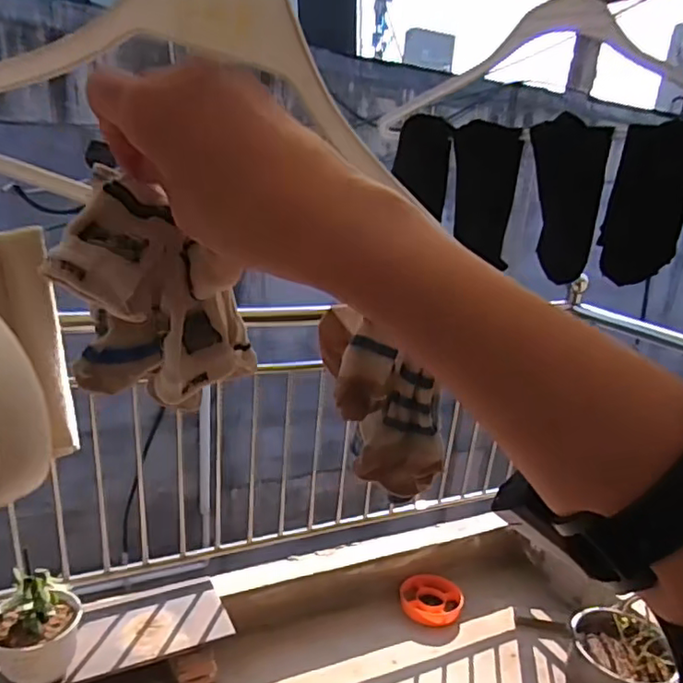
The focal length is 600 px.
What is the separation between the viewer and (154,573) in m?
2.01

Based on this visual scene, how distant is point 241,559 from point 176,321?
77.10 inches

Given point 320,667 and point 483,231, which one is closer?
point 483,231

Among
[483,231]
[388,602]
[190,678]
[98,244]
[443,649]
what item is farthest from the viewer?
[388,602]

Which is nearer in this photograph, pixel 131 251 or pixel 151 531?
pixel 131 251

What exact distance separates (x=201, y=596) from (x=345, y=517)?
639mm

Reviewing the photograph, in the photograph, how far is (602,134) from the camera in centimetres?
62.0

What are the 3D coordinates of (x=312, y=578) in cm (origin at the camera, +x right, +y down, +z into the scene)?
(-11.5, 92.7, 222.7)

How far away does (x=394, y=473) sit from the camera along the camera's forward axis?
321 millimetres

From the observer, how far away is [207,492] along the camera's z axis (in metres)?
2.07

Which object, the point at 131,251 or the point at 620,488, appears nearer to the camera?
the point at 620,488

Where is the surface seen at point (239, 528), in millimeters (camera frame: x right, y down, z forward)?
(-371, 684, 2103)

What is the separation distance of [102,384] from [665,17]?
2493mm

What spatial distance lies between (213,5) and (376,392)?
20.2 cm

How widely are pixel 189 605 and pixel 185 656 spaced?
6.69 inches

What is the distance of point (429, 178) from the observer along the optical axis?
70.2cm

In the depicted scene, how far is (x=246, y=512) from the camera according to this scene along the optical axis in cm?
212.9

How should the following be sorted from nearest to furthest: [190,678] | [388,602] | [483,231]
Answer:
[483,231], [190,678], [388,602]

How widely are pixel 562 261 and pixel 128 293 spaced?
18.89 inches

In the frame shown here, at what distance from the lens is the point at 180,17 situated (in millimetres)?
318

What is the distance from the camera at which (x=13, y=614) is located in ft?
5.01

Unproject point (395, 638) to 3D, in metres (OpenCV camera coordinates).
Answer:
(0.210, 1.152, 2.177)

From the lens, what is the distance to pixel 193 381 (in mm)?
366
